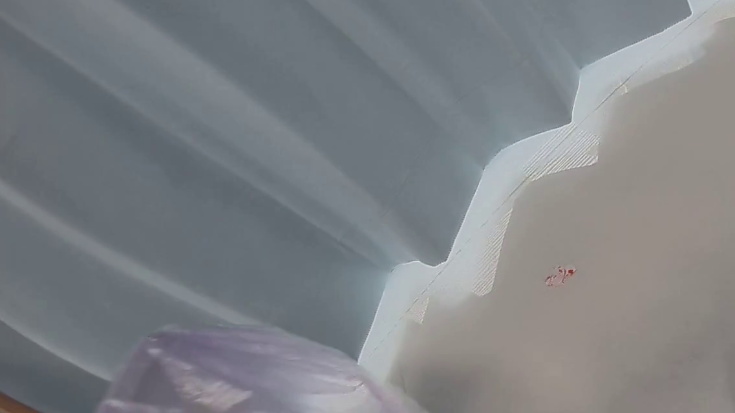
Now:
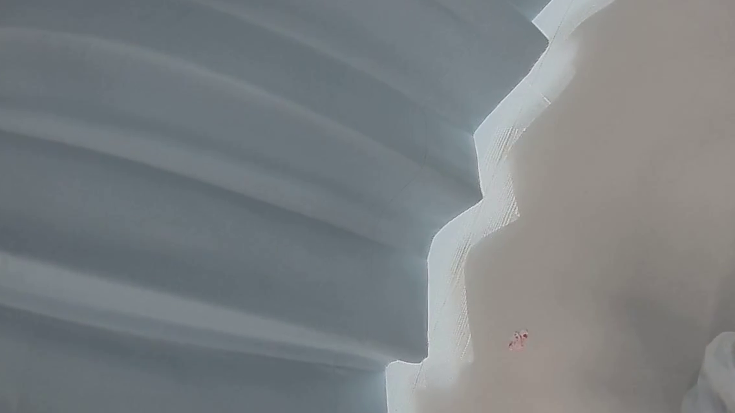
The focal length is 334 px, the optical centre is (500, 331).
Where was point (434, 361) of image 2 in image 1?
[447, 279]
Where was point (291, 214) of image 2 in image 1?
[366, 58]
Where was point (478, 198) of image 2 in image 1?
[565, 122]
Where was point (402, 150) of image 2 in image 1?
[511, 39]
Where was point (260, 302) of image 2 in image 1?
[293, 120]
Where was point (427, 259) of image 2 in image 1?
[484, 170]
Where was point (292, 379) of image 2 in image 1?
[289, 234]
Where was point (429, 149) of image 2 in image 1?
[538, 52]
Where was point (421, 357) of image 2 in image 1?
[439, 260]
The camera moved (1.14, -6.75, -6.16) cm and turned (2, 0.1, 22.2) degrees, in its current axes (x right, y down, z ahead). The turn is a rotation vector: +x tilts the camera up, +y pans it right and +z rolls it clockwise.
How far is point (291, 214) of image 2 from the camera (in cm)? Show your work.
Match in image 1: (366, 58)
Lens distortion: too large to triangulate
Depth ≈ 35.9 cm
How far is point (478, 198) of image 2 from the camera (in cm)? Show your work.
Match in image 1: (565, 122)
Lens distortion: too large to triangulate
Depth ≈ 43.2 cm
